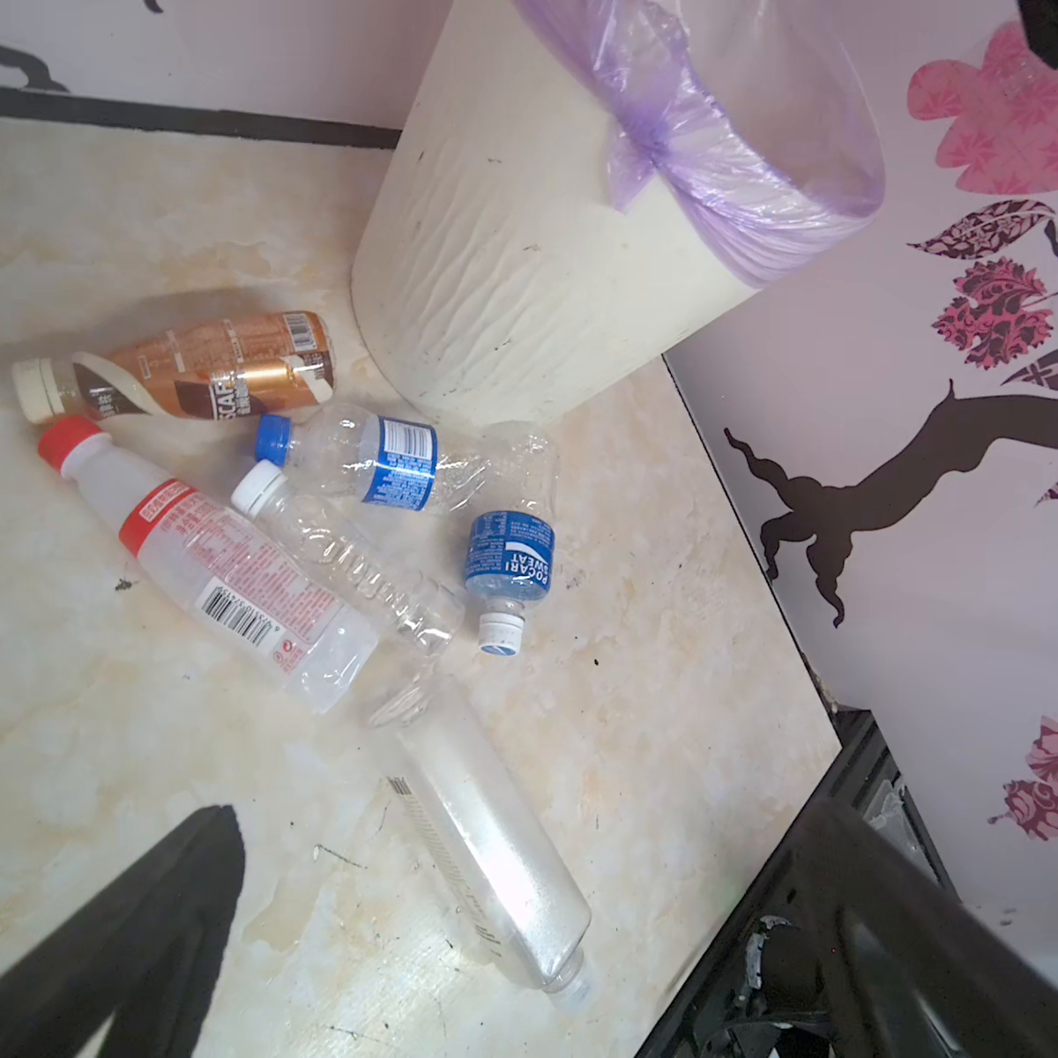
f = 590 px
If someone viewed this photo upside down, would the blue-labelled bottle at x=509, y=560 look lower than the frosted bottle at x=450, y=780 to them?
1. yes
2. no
1. yes
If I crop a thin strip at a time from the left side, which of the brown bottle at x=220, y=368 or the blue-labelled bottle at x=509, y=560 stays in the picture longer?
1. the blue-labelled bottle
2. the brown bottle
1. the blue-labelled bottle
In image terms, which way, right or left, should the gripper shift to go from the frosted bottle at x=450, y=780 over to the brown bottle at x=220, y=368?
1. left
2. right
1. left
